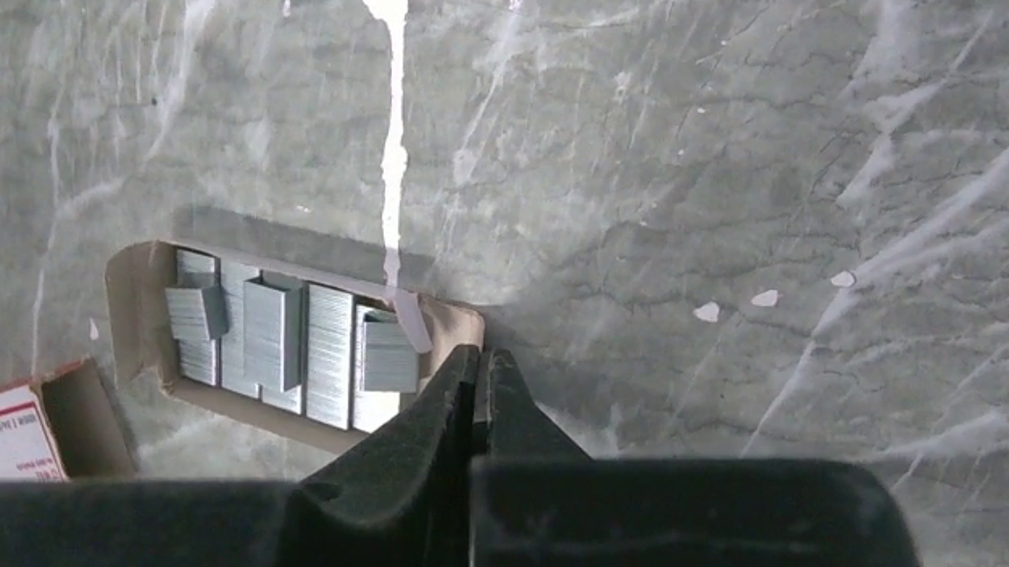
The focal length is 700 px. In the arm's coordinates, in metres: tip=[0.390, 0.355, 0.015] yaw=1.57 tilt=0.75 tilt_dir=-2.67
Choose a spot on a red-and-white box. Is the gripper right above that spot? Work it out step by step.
Red-and-white box: at (29, 432)
Where the gripper would land: (494, 360)
Gap right in the image ~ -0.138 m
Gap up in the image ~ -0.035 m
Image right, in the arm's axes = (cos(yaw), sin(yaw)) = (cos(1.57), sin(1.57)) = (0.001, 1.000)
Image up, in the arm's axes = (-sin(yaw), cos(yaw)) = (-1.000, 0.001)
Move = gap right * image right + gap up * image up = -0.138 * (0.001, 1.000) + (-0.035) * (-1.000, 0.001) = (0.035, -0.138) m
Target = tip + move = (0.390, 0.355) + (0.035, -0.138) = (0.425, 0.217) m
Distance to move = sqrt(0.035**2 + (-0.138)**2) = 0.142 m
Lined up (within 0.02 m)? 0.142 >= 0.02, so no
